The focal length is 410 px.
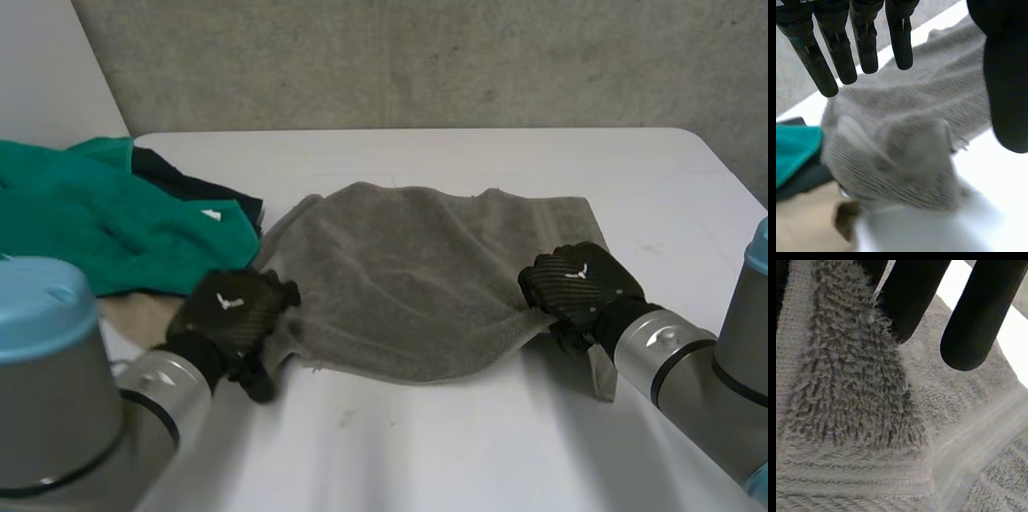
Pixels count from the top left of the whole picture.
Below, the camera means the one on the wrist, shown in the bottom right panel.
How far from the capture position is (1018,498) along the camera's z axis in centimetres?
28.9

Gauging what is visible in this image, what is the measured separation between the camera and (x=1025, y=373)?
0.46 m

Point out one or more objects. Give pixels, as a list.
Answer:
- grey towel (853,451)

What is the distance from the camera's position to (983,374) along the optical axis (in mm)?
373

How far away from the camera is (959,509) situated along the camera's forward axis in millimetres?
240

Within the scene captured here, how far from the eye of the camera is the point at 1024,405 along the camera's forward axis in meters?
0.38

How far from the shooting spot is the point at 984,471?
0.28 meters

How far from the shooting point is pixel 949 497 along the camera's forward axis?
24.4 cm

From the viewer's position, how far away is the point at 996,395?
0.36 m
